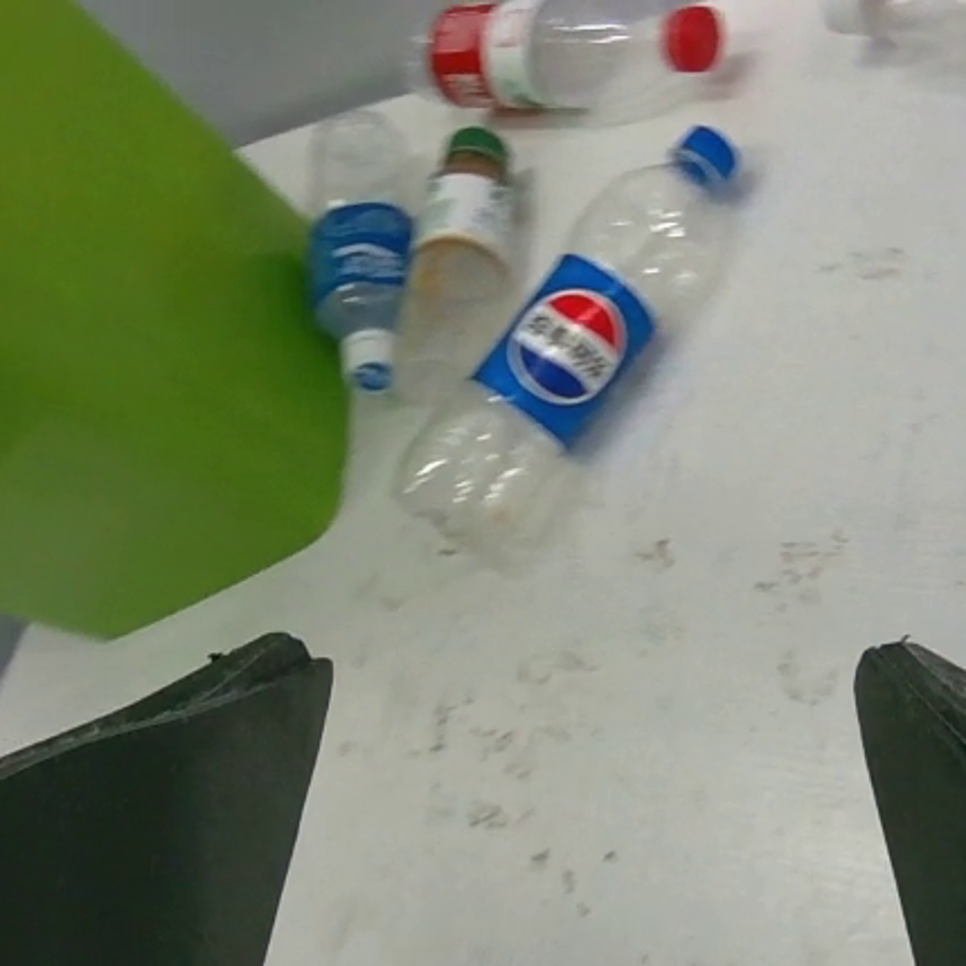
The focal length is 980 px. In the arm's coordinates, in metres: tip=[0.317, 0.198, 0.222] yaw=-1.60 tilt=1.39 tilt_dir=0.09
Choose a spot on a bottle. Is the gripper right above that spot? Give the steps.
Bottle: pixel (631, 280)
Where the gripper would land: (957, 868)
Offset right in the image ≈ -0.095 m
Offset up in the image ≈ 0.263 m
Image right, in the arm's axes = (cos(yaw), sin(yaw)) = (cos(-1.60), sin(-1.60)) = (-0.029, -1.000)
Image up, in the arm's axes = (-sin(yaw), cos(yaw)) = (1.000, -0.029)
Move = offset right · image right + offset up · image up = -0.095 · (-0.029, -1.000) + 0.263 · (1.000, -0.029) = (0.266, 0.087) m
Goal = tip + move = (0.317, 0.198) + (0.266, 0.087) = (0.583, 0.285) m
Length of the move = √(0.266² + 0.087²) = 0.280 m
Lined up (within 0.02 m)? 0.280 ≥ 0.02, so no
